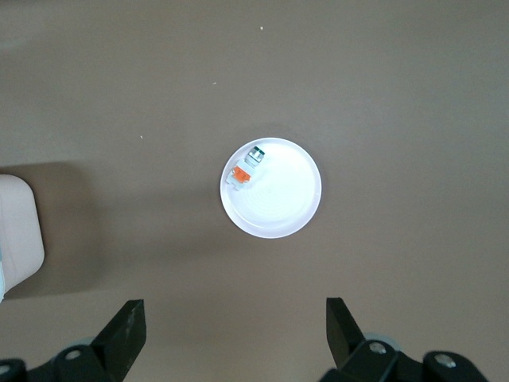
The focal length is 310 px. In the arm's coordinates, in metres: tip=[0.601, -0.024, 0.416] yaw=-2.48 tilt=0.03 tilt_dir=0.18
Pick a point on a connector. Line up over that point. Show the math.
Connector: pixel (241, 173)
Where the gripper would land: (255, 201)
Gap right in the picture ≈ -0.023 m
Gap up in the picture ≈ 0.053 m
Picture right, in the arm's axes = (cos(yaw), sin(yaw)) = (cos(-2.48), sin(-2.48)) = (-0.789, -0.614)
Picture up, in the arm's axes = (-sin(yaw), cos(yaw)) = (0.614, -0.789)
Move = gap right × picture right + gap up × picture up = -0.023 × (-0.789, -0.614) + 0.053 × (0.614, -0.789) = (0.051, -0.028) m
New position = tip + move = (0.601, -0.024) + (0.051, -0.028) = (0.652, -0.052) m
Distance to move = √(0.051² + (-0.028)²) = 0.058 m
Lined up before the move (within 0.02 m)? 0.058 ≥ 0.02, so no
